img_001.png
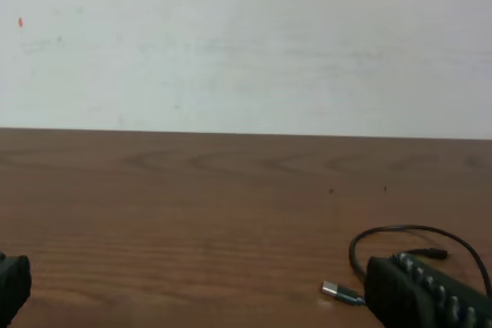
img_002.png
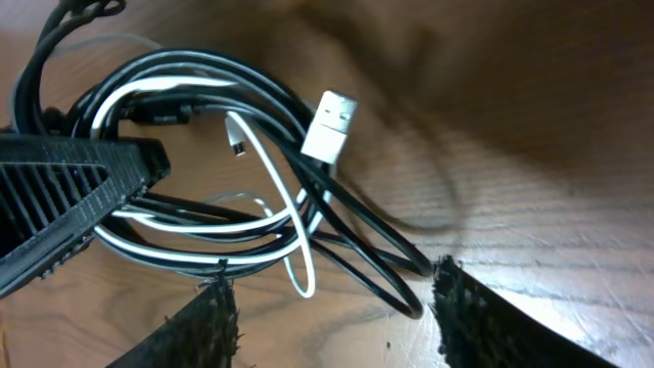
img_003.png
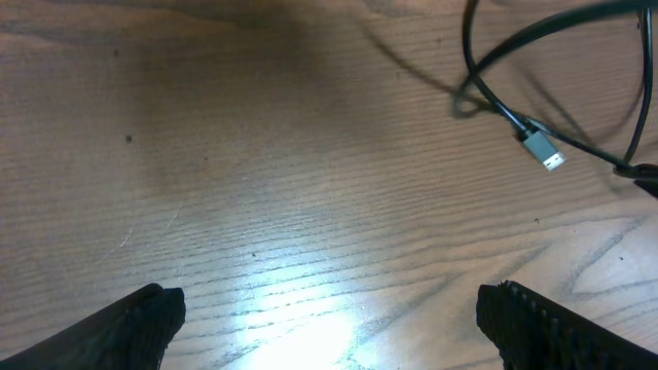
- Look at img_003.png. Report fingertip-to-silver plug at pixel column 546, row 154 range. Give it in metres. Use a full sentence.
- The gap between the jaw tips and the silver plug at pixel column 546, row 154 is about 0.233 m.
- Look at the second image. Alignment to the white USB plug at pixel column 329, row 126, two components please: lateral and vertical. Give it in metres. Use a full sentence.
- Lining up the fingers on the white USB plug at pixel column 329, row 126 means moving them 0.002 m to the right and 0.039 m up.
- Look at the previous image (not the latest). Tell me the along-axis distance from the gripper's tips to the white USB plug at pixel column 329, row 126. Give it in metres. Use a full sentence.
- The remaining forward travel before the fingers are even with the white USB plug at pixel column 329, row 126 is 0.048 m.
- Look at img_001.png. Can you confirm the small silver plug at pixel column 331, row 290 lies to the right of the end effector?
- yes
